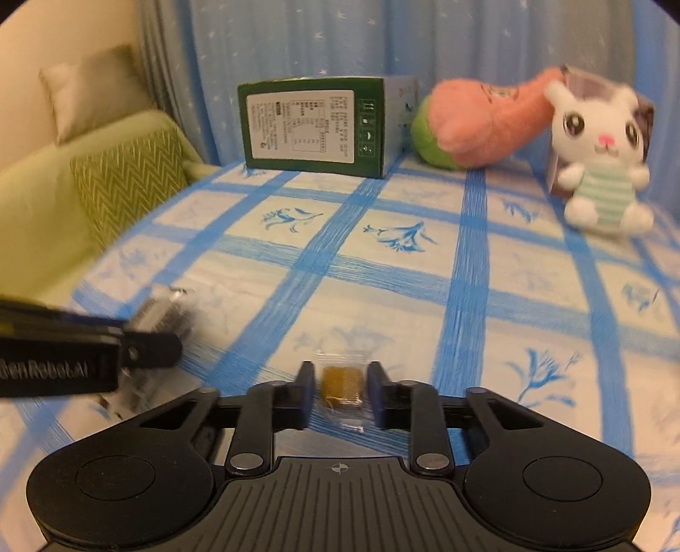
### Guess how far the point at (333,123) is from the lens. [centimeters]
34.5 centimeters

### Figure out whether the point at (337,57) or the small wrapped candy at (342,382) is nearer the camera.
the small wrapped candy at (342,382)

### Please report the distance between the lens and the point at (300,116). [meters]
0.353 meters

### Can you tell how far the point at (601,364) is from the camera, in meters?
0.159 meters

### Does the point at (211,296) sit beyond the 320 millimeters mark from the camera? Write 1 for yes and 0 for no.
0

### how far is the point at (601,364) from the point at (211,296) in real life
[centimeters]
28.7 centimeters

